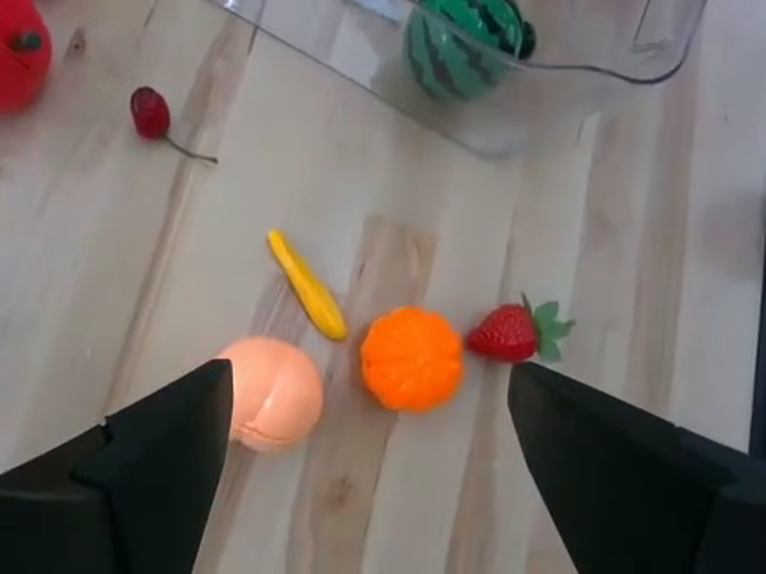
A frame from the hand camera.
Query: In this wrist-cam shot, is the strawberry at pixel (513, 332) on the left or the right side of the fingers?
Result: Hmm, right.
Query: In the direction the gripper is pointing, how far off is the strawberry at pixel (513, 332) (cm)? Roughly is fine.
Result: Close to 15 centimetres.
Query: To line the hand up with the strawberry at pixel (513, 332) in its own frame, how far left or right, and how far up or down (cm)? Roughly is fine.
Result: The gripper should go 9 centimetres right and 6 centimetres down.
